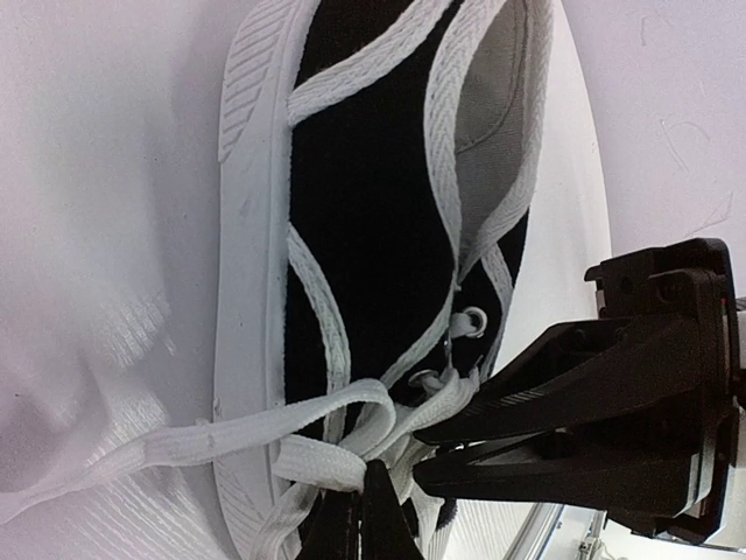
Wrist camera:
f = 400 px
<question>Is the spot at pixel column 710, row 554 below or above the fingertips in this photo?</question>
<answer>The spot at pixel column 710, row 554 appears below the fingertips in the photo.</answer>
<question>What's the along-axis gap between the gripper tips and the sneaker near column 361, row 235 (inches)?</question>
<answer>0.7 in along the approach axis.</answer>
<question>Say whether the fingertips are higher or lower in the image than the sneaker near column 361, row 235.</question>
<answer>The fingertips are lower in the image.</answer>
